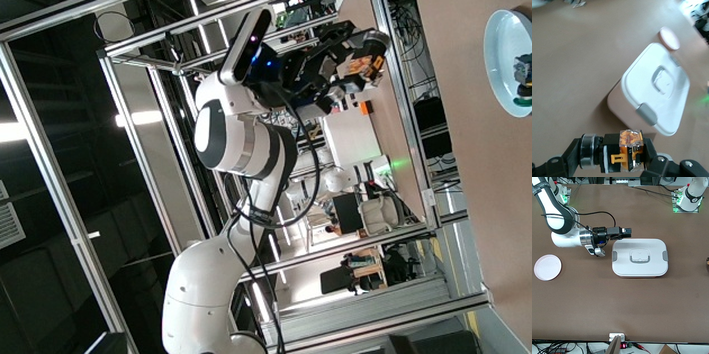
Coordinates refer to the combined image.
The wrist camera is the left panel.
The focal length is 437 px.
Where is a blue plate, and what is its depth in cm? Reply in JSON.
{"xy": [505, 50], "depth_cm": 75.8}
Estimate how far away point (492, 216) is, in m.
1.09
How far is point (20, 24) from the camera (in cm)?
119.5
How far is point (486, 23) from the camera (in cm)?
81.8
